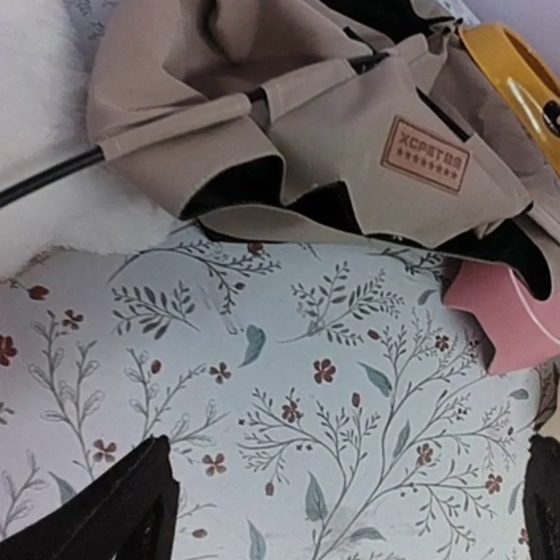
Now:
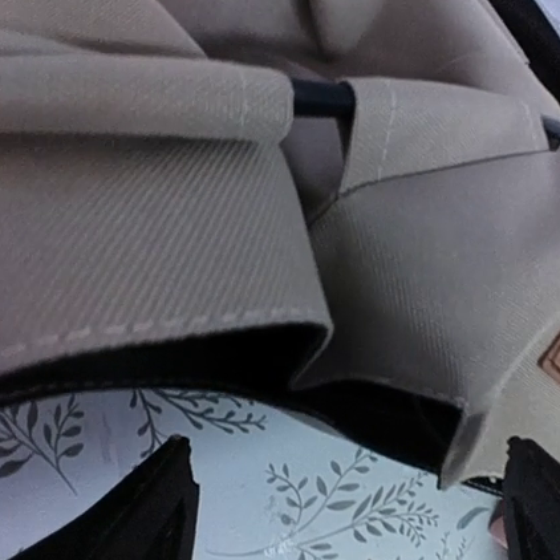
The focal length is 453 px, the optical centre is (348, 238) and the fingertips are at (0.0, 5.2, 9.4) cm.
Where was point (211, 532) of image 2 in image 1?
[274, 330]
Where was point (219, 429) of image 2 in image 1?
[258, 274]
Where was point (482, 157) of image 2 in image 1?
[322, 90]
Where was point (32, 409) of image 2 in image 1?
[162, 295]
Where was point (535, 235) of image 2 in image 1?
[349, 113]
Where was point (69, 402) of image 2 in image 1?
[179, 284]
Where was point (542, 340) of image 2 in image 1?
[375, 152]
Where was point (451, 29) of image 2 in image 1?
[298, 27]
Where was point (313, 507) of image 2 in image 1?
[324, 304]
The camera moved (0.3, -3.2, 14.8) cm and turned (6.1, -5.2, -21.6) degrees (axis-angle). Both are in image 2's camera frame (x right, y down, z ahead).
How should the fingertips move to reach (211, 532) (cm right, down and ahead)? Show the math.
Same point in image 1: (274, 330)
Lens distortion: too large to triangulate
Depth by eye ≈ 13.1 cm
Right of the camera ≈ -4.8 cm
Down from the camera ≈ 10.3 cm
Offset = (right, down, depth) - fingertips = (-4.8, 10.3, 13.1) - (0.0, 5.2, 9.4) = (-4.8, 5.1, 3.7) cm
Would the fingertips close on that exact spot? no
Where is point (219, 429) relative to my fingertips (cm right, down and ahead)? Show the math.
Same point in image 1: (258, 274)
Lens distortion: too large to triangulate
Depth by eye ≈ 14.7 cm
Right of the camera ≈ -4.6 cm
Down from the camera ≈ 6.8 cm
Offset = (right, down, depth) - fingertips = (-4.6, 6.8, 14.7) - (0.0, 5.2, 9.4) = (-4.6, 1.6, 5.3) cm
Would the fingertips close on that exact spot? no
